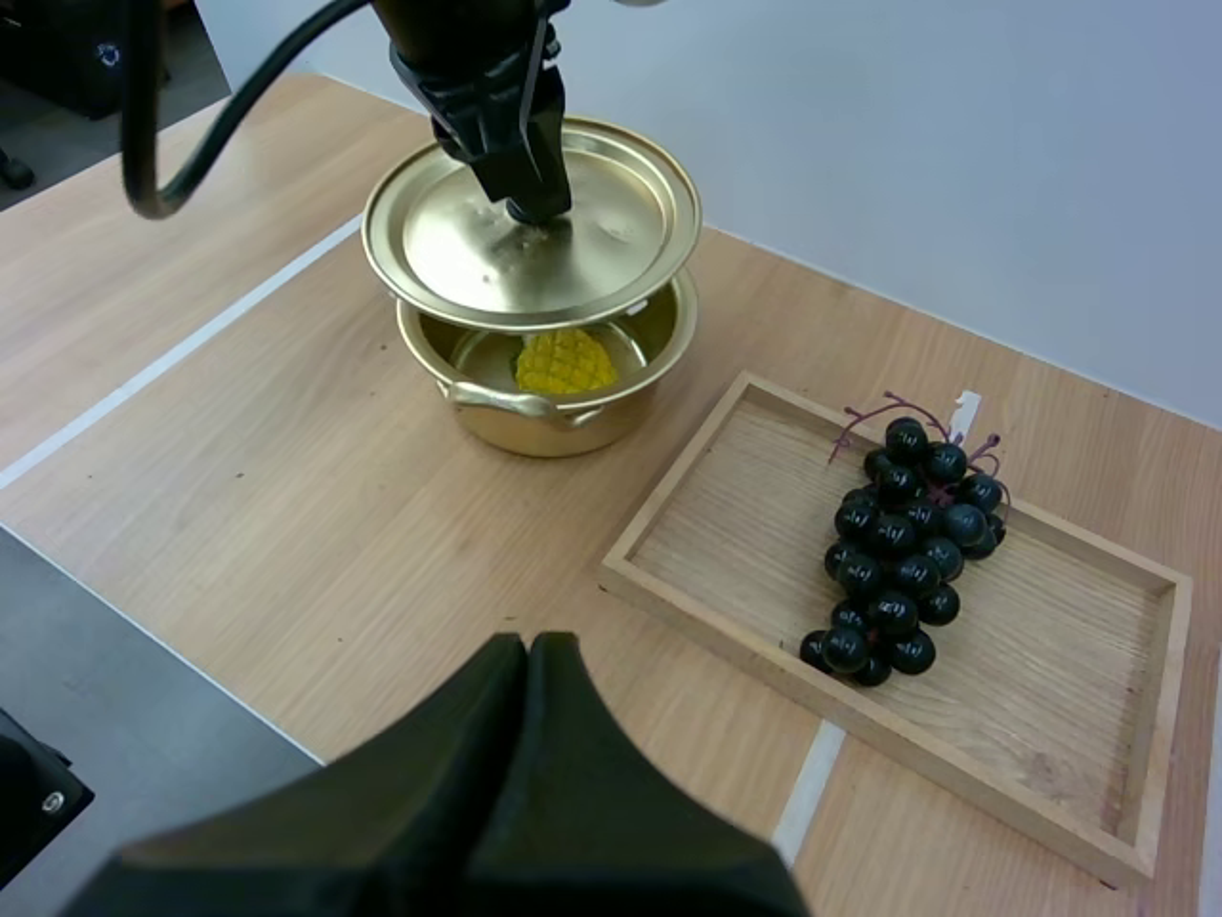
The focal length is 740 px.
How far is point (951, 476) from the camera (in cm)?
37.2
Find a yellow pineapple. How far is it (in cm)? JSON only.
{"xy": [562, 360], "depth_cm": 40.2}
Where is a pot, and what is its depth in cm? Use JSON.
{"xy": [554, 411], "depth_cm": 35.4}
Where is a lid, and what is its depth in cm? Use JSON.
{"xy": [531, 234], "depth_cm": 36.9}
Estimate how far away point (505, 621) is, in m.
0.370
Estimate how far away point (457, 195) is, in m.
0.381
